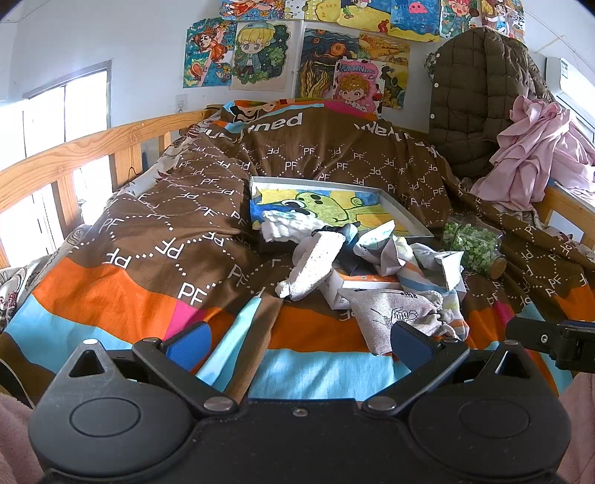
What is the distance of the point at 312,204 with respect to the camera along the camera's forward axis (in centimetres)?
64.1

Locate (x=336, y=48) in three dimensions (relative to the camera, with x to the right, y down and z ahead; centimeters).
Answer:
(17.0, -98.7, 104.5)

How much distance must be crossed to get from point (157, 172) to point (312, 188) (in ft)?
1.289

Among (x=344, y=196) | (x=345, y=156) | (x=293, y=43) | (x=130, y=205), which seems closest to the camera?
(x=130, y=205)

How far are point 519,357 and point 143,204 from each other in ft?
1.521

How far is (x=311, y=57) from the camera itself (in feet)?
3.516

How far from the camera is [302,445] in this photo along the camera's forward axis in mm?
47

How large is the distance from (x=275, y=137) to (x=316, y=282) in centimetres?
60.1

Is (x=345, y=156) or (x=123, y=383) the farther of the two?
(x=345, y=156)

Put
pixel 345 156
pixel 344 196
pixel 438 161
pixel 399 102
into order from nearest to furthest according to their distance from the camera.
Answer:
pixel 344 196 < pixel 345 156 < pixel 438 161 < pixel 399 102

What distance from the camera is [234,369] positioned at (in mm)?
246

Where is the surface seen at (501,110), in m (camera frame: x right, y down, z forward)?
(0.691, -0.505, 0.672)

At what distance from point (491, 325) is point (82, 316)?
0.519 metres

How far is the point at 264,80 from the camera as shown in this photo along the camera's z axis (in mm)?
1132

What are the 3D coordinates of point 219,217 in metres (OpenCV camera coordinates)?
(-0.128, -0.061, 0.422)

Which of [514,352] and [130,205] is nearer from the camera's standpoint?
[514,352]

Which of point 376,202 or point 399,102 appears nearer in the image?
point 376,202

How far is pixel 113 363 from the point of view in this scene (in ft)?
0.225

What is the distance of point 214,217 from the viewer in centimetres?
41.3

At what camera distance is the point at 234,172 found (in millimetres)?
628

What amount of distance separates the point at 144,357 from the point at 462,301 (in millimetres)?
460

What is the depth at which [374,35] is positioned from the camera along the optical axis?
99.6 centimetres

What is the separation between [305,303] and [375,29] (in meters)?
1.360
